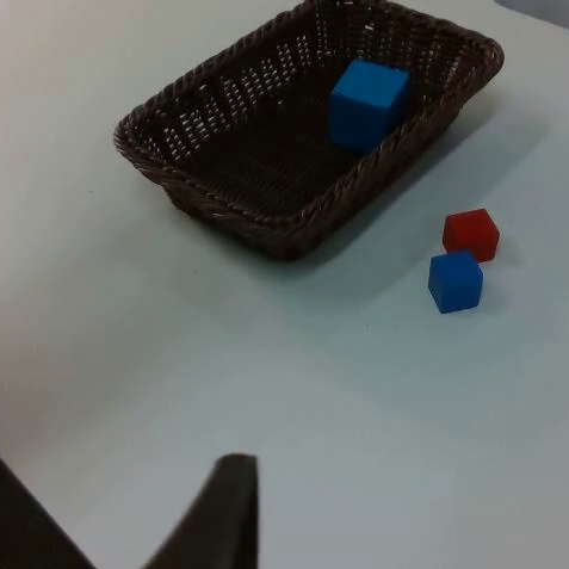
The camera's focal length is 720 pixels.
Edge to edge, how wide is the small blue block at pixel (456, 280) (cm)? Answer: 3.9 centimeters
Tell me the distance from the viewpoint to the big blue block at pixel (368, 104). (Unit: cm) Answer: Approximately 57.9 centimeters.
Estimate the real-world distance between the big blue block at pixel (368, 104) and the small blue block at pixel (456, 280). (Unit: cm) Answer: Around 17.4 centimeters.
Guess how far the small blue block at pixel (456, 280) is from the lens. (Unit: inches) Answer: It's 19.4 inches away.
